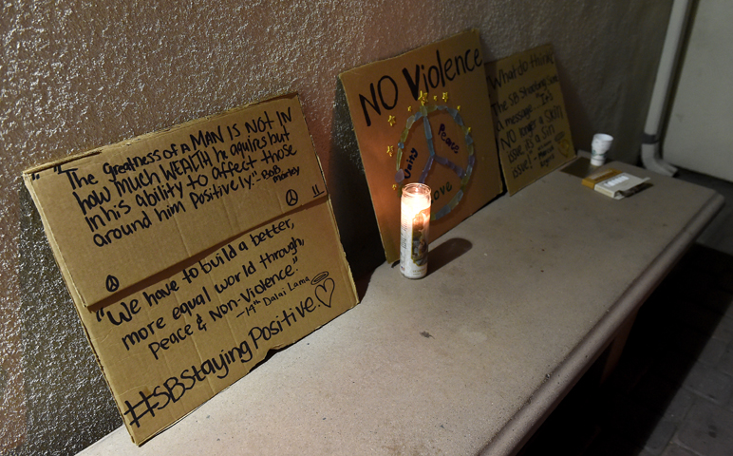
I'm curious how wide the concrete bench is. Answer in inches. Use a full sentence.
Measured across, the concrete bench comes to 16.1 inches.
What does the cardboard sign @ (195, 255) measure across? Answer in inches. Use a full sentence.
Measured across, the cardboard sign @ (195, 255) comes to 19.5 inches.
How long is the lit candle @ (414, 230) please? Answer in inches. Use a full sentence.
Lengthwise, the lit candle @ (414, 230) comes in at around 7.5 inches.
